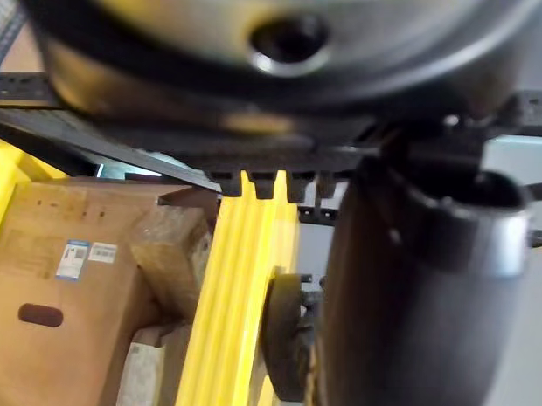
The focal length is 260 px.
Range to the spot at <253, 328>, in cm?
22.2cm
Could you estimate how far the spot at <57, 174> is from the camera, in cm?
54.8cm
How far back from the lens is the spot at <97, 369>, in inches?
16.1in
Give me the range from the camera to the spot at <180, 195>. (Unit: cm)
48.9cm
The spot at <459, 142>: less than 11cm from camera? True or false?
true
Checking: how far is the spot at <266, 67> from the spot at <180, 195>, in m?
0.474m
